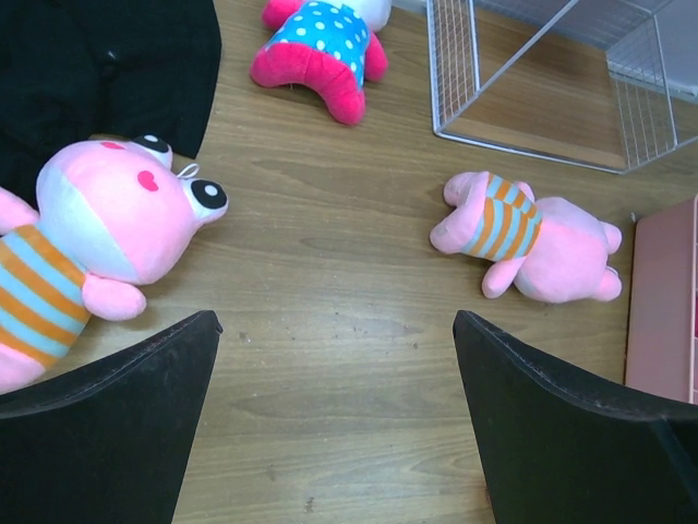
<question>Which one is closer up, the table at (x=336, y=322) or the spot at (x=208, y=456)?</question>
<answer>the spot at (x=208, y=456)</answer>
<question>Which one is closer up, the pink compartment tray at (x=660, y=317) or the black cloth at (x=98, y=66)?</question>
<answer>the black cloth</answer>
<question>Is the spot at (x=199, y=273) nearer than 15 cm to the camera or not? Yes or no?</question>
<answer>no</answer>
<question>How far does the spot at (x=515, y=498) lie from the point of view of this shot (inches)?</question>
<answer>3.8 in</answer>
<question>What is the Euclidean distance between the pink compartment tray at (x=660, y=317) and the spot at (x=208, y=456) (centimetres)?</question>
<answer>51.1 cm</answer>
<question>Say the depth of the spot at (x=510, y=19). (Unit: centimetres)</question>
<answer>56.3 cm</answer>
